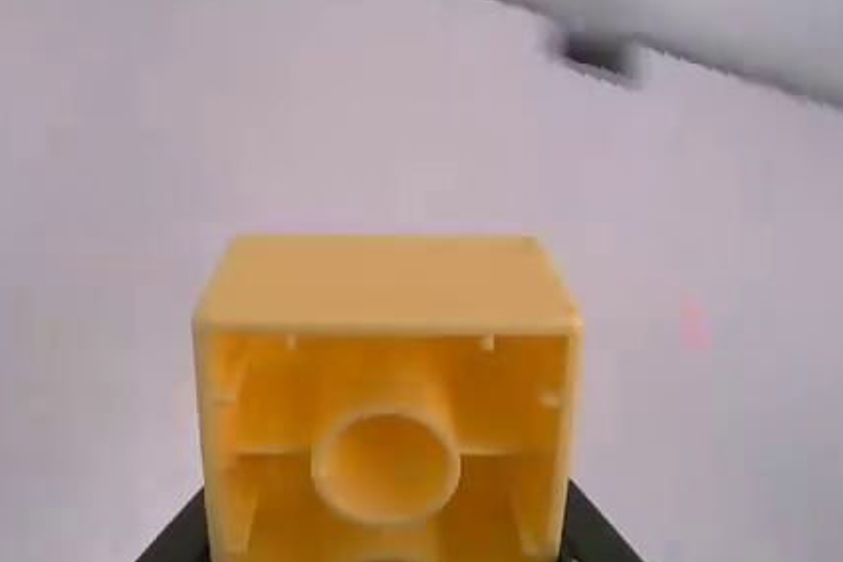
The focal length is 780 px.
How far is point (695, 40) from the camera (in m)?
0.494
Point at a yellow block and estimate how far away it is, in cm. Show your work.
Pixel: (387, 286)
Endpoints: (203, 466), (570, 466)
Size in pixels = 570 - 203 = 367 px
Actual size ≈ 3.2 cm
Depth = focal length × actual size / size in pixels = 780 × 3.2 / 367 = 6.8 cm
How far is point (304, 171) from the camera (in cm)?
34.1
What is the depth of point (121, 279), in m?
0.295
